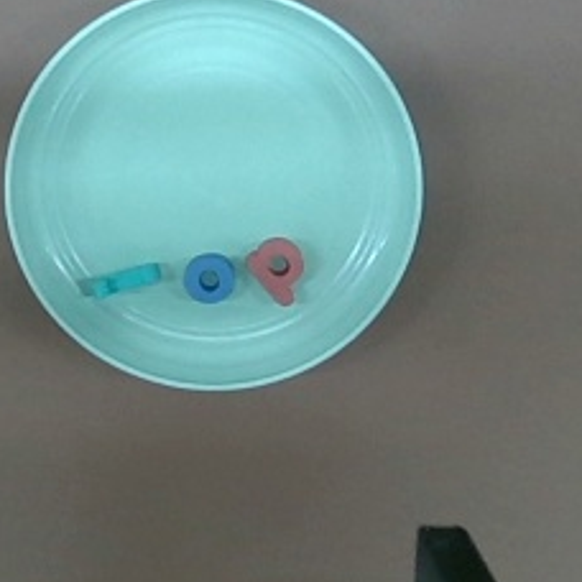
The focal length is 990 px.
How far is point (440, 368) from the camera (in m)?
0.511
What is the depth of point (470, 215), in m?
0.493
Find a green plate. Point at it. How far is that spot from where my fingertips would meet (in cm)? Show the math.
Where the fingertips would meet: at (127, 548), depth ≈ 16.4 cm
Green plate: at (213, 118), depth ≈ 48.2 cm
Ahead = object depth - fingertip depth = 48.2 - 16.4 = 31.8 cm
Right of the fingertips ≈ 2.2 cm
Down from the fingertips ≈ -8.9 cm
Distance = √(ahead² + right² + down²) = √(31.8² + 2.2² + (-8.9)²) = 33.1 cm
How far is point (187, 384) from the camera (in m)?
0.489
